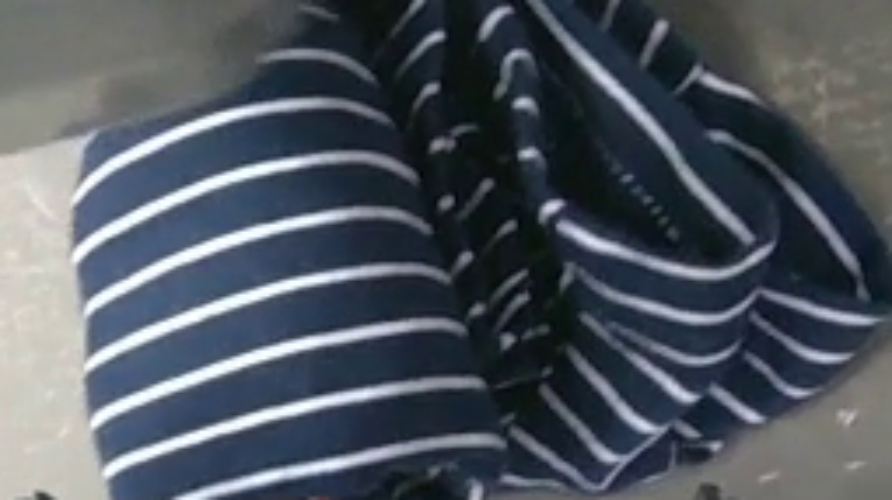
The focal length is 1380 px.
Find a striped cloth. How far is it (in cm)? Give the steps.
Location: (491, 246)
Opposite edges: (87, 380), (667, 21)
Apparent size = √((667 − 87)² + (380 − 21)²) = 682 px
Actual size ≈ 8.1 cm
Distance from the camera = focal length × actual size / apparent size = 1380 × 8.1 / 682 = 16.4 cm
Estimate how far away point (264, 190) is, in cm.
14.9
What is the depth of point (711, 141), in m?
0.152
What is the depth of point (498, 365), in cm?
16.8
